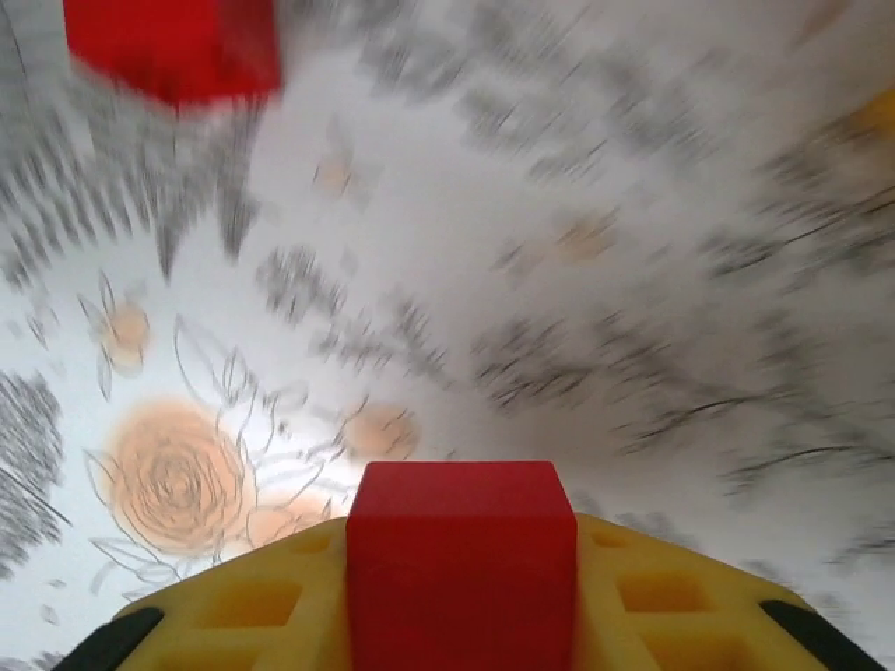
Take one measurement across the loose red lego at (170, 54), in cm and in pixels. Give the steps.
True size ≈ 4.3 cm
Endpoints: (72, 54), (278, 54)
Size in pixels = 278 − 72 = 206 px
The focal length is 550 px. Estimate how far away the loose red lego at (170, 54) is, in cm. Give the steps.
Distance = focal length × true size ÷ size in pixels = 550 × 4.3 ÷ 206 = 11.5 cm
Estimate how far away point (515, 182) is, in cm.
13.1
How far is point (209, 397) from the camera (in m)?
0.14
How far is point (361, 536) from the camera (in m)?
0.07
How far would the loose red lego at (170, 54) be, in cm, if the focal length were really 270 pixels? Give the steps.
Distance = focal length × true size ÷ size in pixels = 270 × 4.3 ÷ 206 = 5.6 cm
